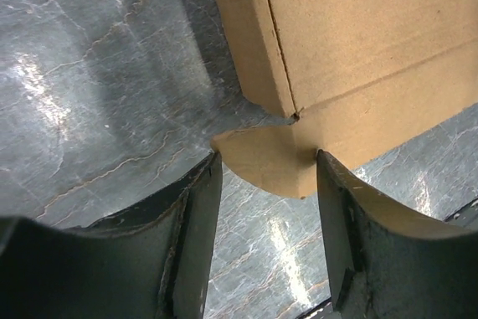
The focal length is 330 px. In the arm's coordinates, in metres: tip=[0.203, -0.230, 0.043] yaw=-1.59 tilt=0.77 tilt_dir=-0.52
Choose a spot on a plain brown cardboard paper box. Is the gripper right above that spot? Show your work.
Plain brown cardboard paper box: at (371, 26)
Going straight down, the gripper lands at: (267, 161)
Offset right in the picture ~ 0.038 m
Offset up in the picture ~ 0.060 m
Picture right, in the arm's axes = (cos(yaw), sin(yaw)) = (cos(-1.59), sin(-1.59)) = (-0.019, -1.000)
Picture up, in the arm's axes = (-sin(yaw), cos(yaw)) = (1.000, -0.019)
Move = offset right * picture right + offset up * picture up = 0.038 * (-0.019, -1.000) + 0.060 * (1.000, -0.019) = (0.059, -0.039) m
Target = tip + move = (0.203, -0.230) + (0.059, -0.039) = (0.262, -0.269) m
Length of the move = sqrt(0.059**2 + (-0.039)**2) = 0.071 m
Lined up (within 0.02 m)? 0.071 >= 0.02, so no
